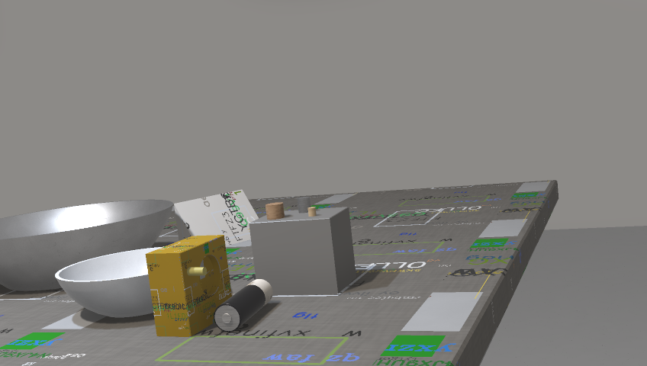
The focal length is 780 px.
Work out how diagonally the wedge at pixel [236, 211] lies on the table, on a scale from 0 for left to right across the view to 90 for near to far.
Approximately 45 degrees

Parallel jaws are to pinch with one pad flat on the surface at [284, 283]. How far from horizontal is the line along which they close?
Approximately 0 degrees

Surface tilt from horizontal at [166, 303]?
Approximately 90 degrees

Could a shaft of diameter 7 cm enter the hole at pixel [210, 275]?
No

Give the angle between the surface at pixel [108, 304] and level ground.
Approximately 50 degrees

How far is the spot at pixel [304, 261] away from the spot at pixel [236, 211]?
Approximately 32 cm

